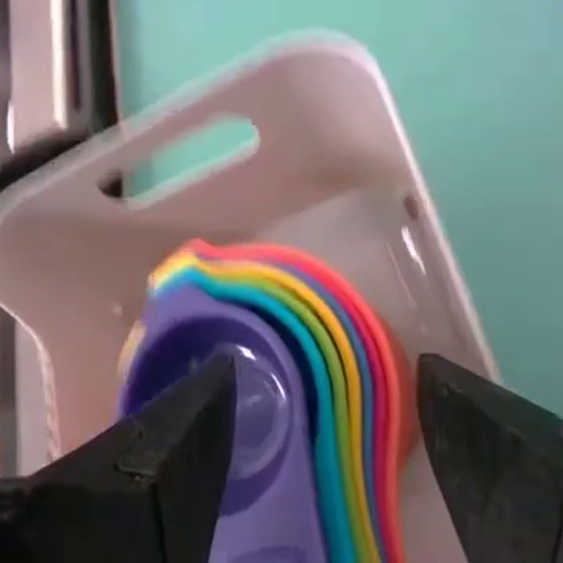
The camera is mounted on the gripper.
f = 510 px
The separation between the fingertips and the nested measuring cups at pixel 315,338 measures 0.011 m.
